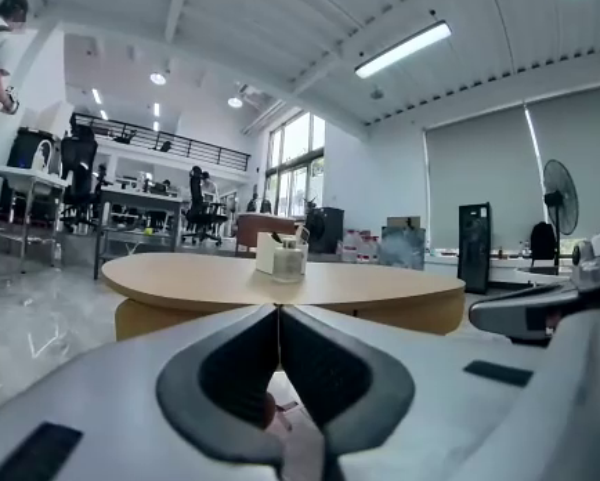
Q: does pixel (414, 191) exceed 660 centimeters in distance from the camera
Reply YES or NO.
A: NO.
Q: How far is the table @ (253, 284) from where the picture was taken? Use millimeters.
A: That's 422 millimeters.
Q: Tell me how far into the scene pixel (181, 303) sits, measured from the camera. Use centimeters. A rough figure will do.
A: That's 27 centimeters.
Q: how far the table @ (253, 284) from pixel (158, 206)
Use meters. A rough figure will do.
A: Somewhere around 1.66 meters.
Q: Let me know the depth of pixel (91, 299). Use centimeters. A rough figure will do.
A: Approximately 98 centimeters.
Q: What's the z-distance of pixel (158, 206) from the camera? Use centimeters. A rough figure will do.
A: Roughly 157 centimeters from the viewpoint.
